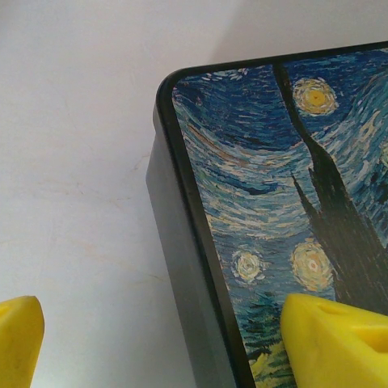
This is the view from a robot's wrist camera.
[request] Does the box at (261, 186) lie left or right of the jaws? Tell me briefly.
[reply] Hmm, right.
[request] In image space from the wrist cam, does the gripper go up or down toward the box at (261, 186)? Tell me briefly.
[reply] In the picture, up.
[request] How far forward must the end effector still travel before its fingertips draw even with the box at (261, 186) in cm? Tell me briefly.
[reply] 3 cm in the pointing direction.
